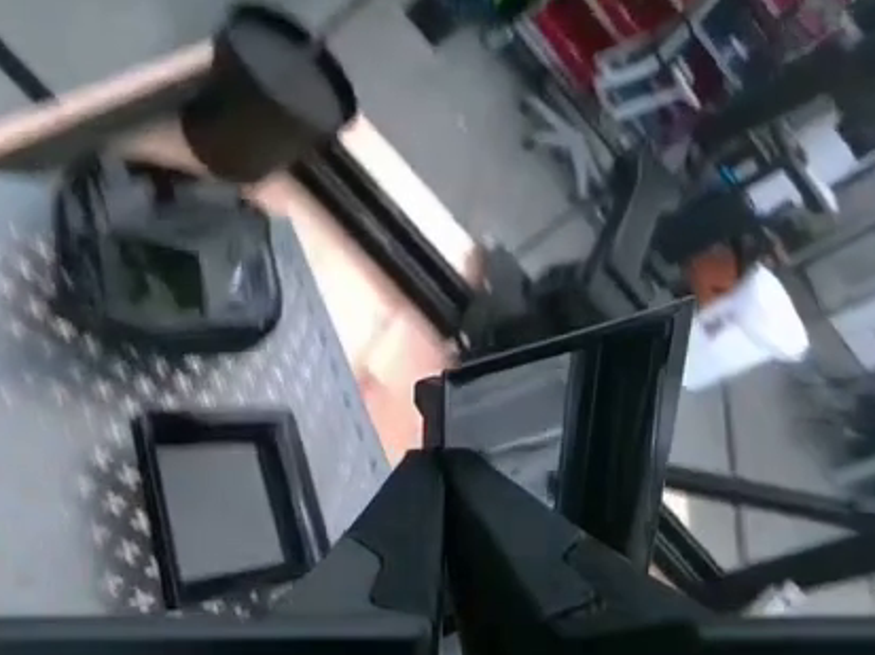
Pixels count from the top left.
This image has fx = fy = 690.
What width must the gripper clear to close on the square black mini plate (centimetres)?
approx. 5.9 cm
